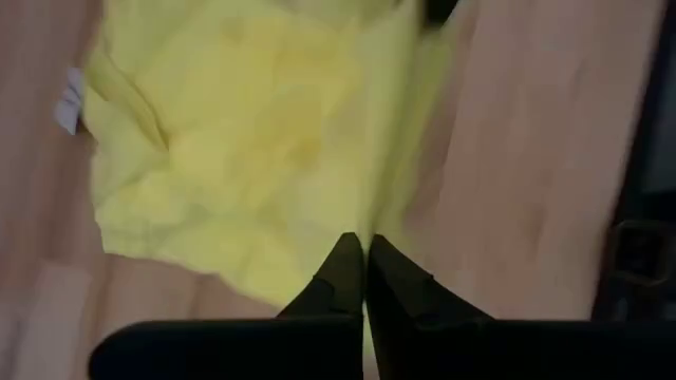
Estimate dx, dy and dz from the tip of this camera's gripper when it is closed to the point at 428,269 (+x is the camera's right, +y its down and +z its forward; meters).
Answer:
(0.065, 0.047, 0.185)

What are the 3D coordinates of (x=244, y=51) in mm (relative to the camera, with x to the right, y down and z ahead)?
(-80, -118, 283)

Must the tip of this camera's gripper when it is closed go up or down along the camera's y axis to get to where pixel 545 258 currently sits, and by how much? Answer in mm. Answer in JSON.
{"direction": "down", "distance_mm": 37}

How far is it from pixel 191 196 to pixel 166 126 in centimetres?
6.3

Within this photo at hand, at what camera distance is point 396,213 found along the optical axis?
29.3 centimetres

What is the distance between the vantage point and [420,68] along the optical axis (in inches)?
11.47

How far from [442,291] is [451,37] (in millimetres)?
280

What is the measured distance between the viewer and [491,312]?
0.971 ft

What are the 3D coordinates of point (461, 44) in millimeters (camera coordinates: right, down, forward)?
(103, -127, 291)

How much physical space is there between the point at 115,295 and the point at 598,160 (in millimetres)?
434

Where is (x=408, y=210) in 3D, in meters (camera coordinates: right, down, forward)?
(0.058, 0.015, 0.293)

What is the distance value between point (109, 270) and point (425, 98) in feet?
1.014

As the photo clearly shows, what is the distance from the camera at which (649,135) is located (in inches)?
11.54

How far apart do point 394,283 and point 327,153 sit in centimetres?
21.7

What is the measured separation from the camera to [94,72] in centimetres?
28.5

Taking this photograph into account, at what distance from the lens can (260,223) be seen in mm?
286

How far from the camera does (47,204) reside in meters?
0.290

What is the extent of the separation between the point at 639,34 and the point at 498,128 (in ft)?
0.482

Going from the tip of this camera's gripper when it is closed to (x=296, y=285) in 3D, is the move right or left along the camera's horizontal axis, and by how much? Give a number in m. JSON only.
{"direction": "left", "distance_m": 0.047}

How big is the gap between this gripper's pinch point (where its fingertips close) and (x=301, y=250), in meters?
0.180

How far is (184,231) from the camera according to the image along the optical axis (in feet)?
0.939

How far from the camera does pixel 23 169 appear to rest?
290 millimetres
